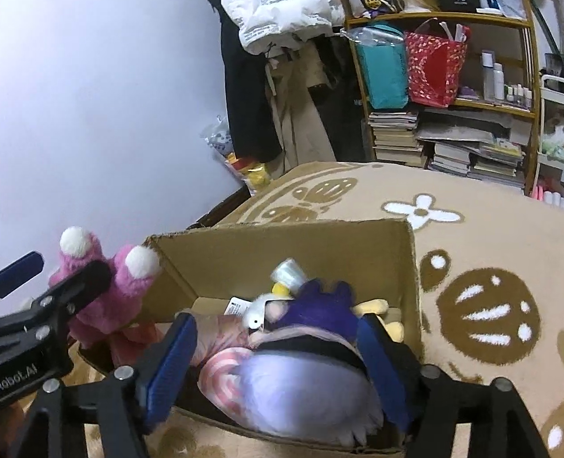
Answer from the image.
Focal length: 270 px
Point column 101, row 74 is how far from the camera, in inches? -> 29.4
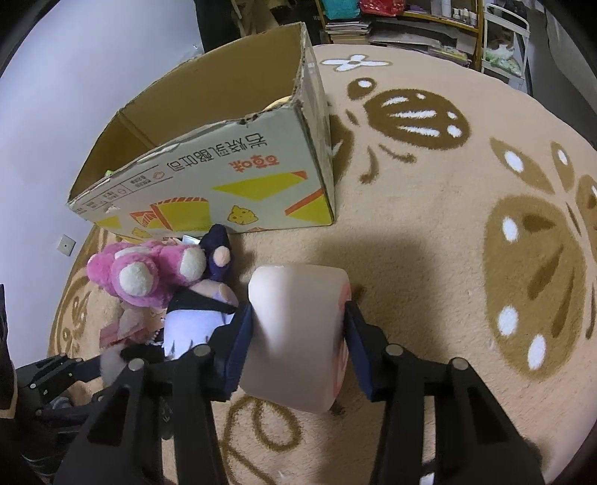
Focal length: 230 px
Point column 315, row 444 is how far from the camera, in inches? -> 4.5
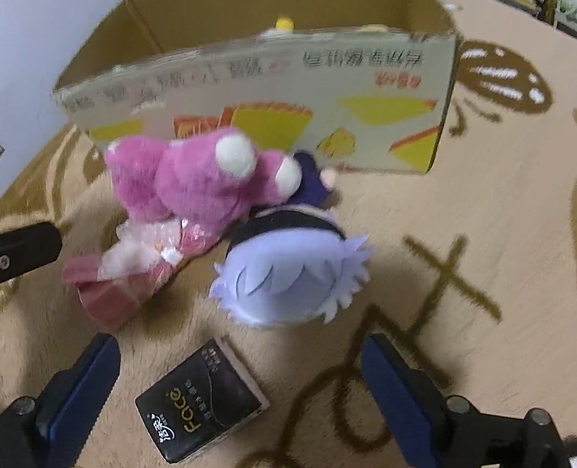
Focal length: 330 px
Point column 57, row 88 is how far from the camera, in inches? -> 6.6
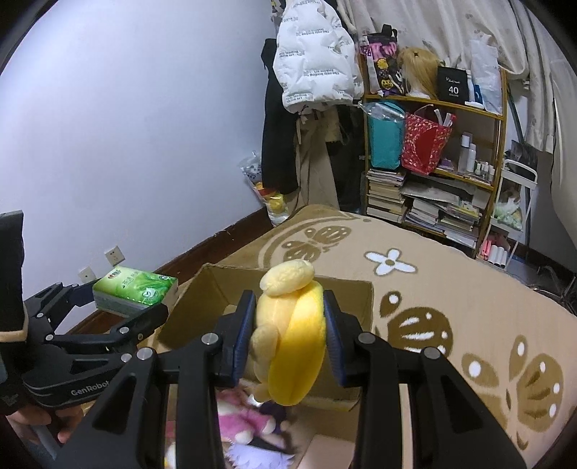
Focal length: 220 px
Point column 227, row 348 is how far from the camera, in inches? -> 2.8
